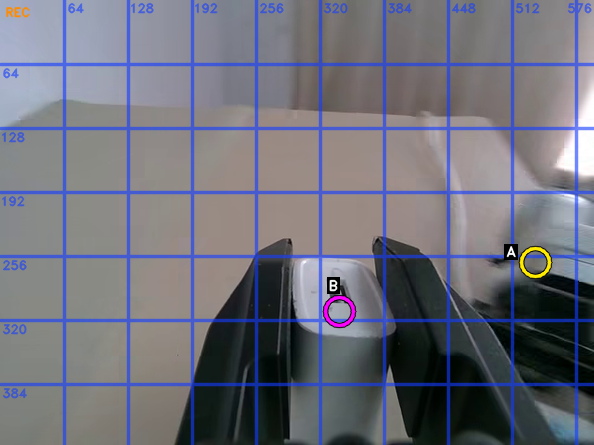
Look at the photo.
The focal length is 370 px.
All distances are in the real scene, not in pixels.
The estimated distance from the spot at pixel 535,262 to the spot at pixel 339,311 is 16.1 cm.
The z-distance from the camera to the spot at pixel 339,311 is 7.7 cm.
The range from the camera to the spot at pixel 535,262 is 18.8 cm.
